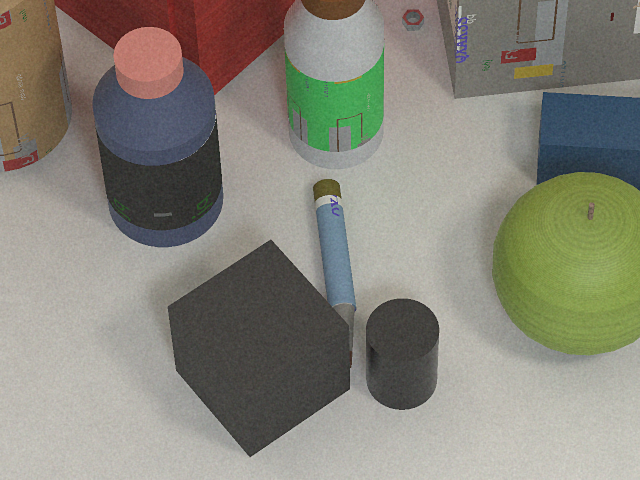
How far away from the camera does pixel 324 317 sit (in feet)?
3.613

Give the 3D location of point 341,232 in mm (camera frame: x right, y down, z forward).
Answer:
(10, -4, 1179)

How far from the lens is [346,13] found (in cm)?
112.4

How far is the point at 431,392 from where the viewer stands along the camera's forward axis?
1141mm

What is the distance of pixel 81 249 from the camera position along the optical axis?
1190 millimetres

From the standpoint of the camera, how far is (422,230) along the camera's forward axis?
1.193 metres

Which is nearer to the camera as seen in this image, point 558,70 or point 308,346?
point 308,346

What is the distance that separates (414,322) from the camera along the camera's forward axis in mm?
1114

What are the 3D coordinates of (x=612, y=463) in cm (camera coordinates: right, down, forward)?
(13.1, 10.0, 112.4)

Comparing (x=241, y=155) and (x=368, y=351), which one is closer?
(x=368, y=351)

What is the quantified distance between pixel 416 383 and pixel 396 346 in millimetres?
24

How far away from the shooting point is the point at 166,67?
1.104m

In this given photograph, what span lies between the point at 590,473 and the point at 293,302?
0.504 ft

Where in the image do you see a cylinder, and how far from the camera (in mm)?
[402,353], 1106 mm

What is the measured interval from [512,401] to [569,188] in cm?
10.2

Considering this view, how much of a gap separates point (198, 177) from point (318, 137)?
0.070 m

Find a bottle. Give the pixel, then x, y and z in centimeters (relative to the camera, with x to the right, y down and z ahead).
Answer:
(158, 141), at (-7.2, -4.4, 112.1)

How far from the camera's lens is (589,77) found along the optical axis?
4.038ft
